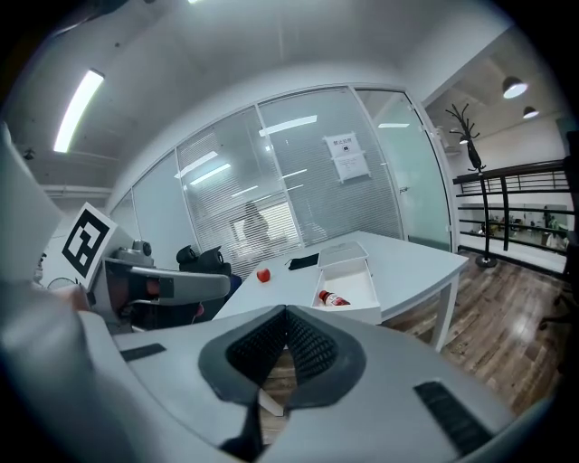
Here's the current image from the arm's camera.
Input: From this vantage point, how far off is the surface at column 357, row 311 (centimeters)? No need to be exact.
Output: About 26cm from the camera.
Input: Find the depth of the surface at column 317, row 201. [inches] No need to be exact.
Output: Maybe 47in.
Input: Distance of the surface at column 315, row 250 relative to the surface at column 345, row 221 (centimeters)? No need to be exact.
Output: Around 44cm, point to point.
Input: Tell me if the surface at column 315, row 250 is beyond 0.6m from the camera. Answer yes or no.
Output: Yes
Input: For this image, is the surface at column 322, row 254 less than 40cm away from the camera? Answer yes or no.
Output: No
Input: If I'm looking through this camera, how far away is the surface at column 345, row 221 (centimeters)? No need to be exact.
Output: It's 121cm away.
